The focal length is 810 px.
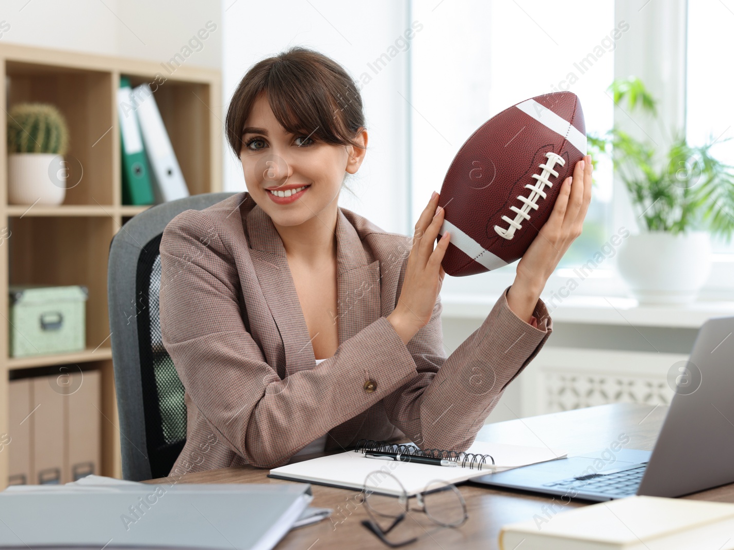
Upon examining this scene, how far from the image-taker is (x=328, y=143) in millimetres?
1256

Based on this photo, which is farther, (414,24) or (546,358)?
(414,24)

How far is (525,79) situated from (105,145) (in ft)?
4.56

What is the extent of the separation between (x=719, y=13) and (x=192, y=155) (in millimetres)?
1673

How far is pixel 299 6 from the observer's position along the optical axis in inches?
107

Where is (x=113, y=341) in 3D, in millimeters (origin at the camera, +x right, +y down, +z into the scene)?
(-396, 104, 1272)

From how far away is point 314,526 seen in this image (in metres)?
0.74

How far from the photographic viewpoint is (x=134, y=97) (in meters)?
2.45

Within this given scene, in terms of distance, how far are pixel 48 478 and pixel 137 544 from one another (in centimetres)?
193

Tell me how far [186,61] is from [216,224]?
5.29 feet

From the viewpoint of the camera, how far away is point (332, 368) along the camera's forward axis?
107 centimetres

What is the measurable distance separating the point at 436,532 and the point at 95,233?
203 cm

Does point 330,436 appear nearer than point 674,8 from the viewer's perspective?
Yes

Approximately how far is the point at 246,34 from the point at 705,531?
233 cm

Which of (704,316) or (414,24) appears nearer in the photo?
(704,316)

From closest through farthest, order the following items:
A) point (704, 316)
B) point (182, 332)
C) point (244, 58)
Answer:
1. point (182, 332)
2. point (704, 316)
3. point (244, 58)

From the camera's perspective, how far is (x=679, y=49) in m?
2.41

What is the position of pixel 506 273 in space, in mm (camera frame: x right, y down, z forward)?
(486, -5, 2829)

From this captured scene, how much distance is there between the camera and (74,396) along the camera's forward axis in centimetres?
242

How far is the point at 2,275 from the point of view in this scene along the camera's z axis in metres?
2.21

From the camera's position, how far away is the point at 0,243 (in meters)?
2.18

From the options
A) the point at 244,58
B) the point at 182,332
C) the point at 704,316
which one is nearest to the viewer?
the point at 182,332

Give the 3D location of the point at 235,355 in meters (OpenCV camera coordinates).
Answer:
(-0.18, 0.11, 1.08)
